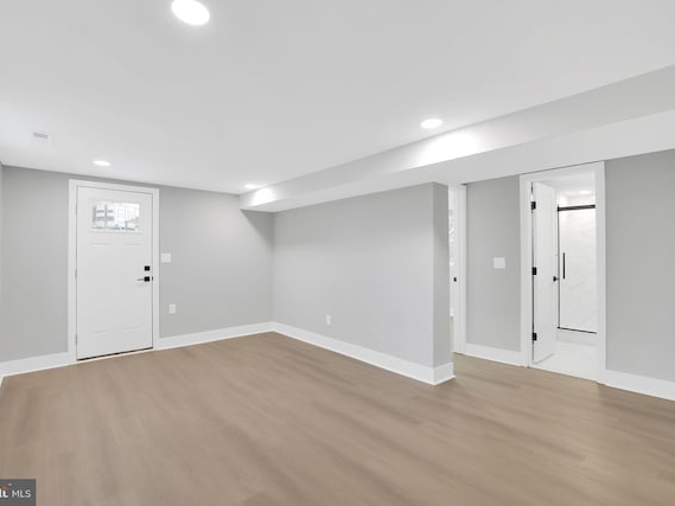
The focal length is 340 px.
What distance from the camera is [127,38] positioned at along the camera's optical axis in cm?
161

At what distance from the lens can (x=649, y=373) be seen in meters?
3.13

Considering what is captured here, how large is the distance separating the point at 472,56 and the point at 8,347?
5.28m

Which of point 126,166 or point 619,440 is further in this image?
point 126,166

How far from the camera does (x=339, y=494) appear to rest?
1877 millimetres

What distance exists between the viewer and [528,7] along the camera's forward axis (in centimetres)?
143

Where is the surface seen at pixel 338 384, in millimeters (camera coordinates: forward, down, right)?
(3502, 1358, 9)

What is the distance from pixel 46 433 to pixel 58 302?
2.13 metres

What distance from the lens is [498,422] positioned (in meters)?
2.70

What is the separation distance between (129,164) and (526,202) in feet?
15.0

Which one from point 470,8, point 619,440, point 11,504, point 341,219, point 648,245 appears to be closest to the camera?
point 470,8

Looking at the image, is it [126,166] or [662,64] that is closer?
[662,64]

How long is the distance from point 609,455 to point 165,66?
3617mm

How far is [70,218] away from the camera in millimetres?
4191

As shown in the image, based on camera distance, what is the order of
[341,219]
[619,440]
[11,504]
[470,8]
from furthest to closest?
[341,219]
[619,440]
[11,504]
[470,8]

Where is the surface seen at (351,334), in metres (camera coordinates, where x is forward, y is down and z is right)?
(4.55, 1.10, 0.19)

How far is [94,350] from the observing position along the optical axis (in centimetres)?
433

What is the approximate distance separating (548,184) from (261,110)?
4039mm

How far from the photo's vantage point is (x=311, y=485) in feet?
6.42

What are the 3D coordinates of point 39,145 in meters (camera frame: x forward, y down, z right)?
(3.11, -1.00, -2.76)

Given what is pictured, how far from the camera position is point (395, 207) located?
4.01 m

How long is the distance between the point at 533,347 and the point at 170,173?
16.0ft

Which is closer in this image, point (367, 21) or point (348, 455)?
point (367, 21)
